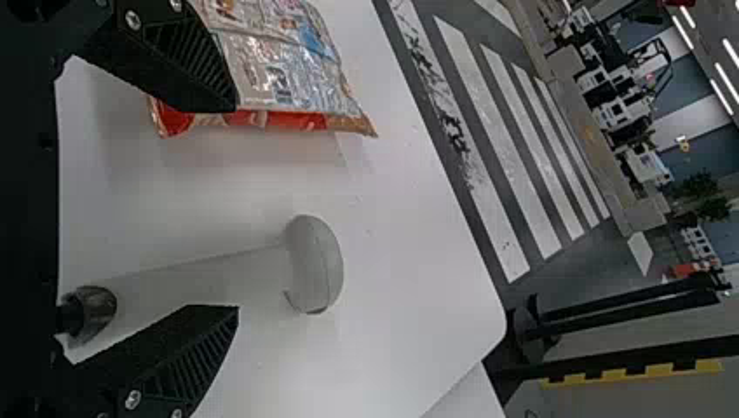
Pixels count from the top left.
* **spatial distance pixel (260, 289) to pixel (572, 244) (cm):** 377.8
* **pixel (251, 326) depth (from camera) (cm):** 26.6
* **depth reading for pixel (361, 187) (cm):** 41.4
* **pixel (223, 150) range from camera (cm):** 30.7
